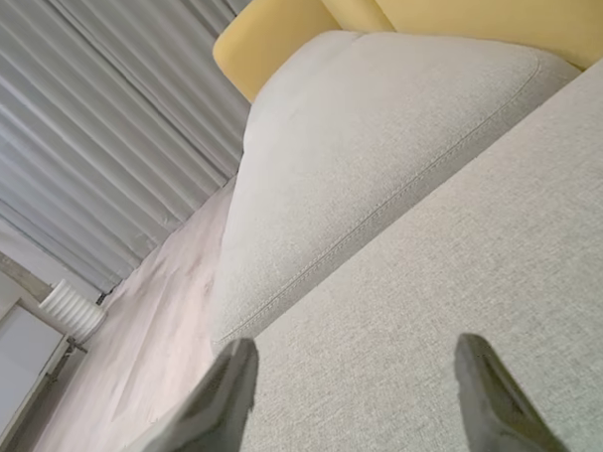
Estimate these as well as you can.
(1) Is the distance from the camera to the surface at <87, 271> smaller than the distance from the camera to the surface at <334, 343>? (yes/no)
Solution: no
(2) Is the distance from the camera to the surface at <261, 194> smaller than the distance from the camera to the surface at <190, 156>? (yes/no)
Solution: yes
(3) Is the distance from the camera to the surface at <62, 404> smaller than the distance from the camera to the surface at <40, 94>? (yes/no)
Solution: yes
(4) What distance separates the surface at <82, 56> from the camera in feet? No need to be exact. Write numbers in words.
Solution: twelve feet
